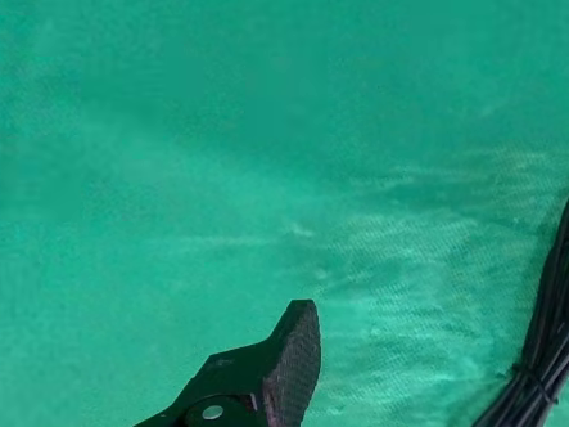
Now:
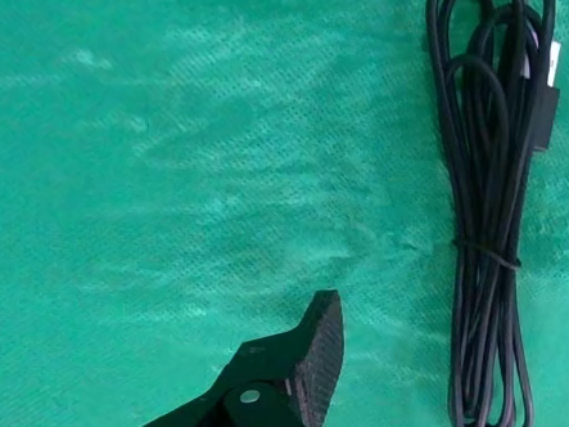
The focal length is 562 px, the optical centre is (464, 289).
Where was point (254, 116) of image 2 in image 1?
[402, 272]
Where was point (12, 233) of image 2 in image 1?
[216, 343]
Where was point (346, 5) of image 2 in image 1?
[481, 201]
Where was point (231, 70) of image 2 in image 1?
[392, 240]
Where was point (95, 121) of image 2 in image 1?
[291, 269]
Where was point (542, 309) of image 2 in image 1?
out of view
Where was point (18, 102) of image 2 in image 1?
[243, 254]
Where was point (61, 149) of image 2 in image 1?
[263, 287]
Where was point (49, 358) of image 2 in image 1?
out of view
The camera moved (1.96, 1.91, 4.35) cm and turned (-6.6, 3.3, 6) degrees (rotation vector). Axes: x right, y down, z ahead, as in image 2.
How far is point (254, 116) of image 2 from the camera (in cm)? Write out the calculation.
In image 1: (402, 272)
Lens distortion: small
Corrected for the turn = (402, 272) rotated by (6.6, -3.3, -6) degrees = (363, 215)
Parallax in x = 363 - 254 = 109 px
Pixels from centre = 363 - 464 = -101 px
Depth = (focal length × move right - pixels from centre × move ahead) / parallax = (562 × 1.96 - (-101) × 4.35) / 109 = (1101.52 - (-439.35)) / 109 = 1540.87 / 109 = 14.1 cm
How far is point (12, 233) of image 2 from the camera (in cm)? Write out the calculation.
In image 1: (216, 343)
Lens distortion: too large to triangulate
Estimated depth ≈ 13.4 cm
